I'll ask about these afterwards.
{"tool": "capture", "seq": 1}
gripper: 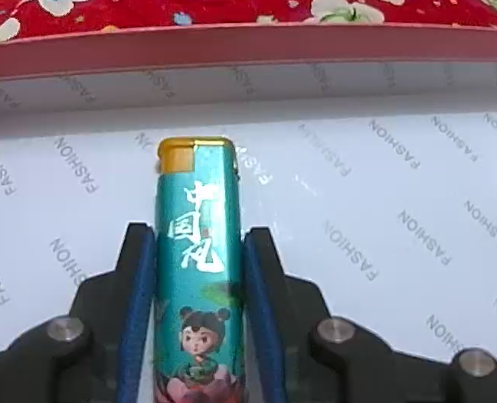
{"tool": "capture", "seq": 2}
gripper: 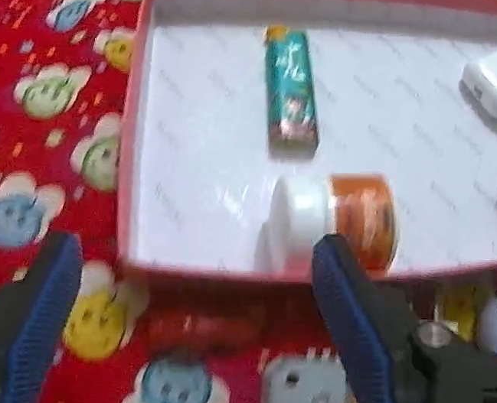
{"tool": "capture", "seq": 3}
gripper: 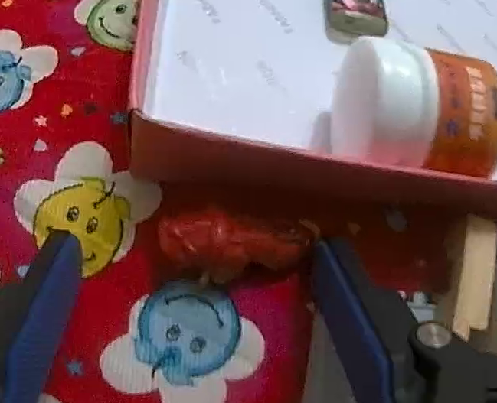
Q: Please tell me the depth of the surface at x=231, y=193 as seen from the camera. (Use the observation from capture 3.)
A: 132 mm
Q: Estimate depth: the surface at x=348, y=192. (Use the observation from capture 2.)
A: 170 mm
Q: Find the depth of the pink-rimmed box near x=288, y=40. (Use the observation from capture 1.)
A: 137 mm
